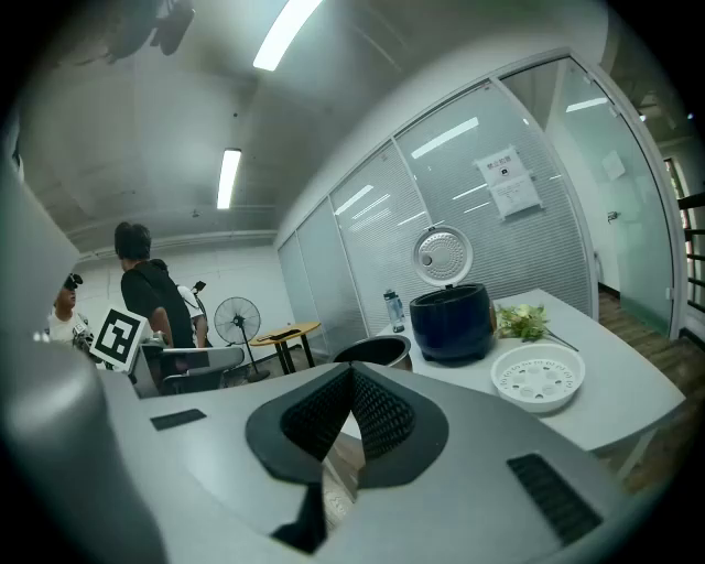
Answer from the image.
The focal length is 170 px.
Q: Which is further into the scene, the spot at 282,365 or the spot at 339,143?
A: spot at 282,365
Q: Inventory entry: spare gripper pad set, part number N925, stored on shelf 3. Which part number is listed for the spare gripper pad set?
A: The part number listed is N925.
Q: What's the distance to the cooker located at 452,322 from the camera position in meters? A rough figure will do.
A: 0.4
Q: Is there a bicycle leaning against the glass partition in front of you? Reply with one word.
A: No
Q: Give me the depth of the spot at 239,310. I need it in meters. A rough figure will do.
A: 2.4
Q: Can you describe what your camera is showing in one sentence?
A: A wide-angle view past a dark gripper shows a white table with a dark blue cooker with its lid open, a white basket and some leafy greens, with glass partitions, a standing fan and people in the background.
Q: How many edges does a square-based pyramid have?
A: A square-based pyramid has eight edges.
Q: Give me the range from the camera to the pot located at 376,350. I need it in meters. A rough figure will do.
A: 0.5
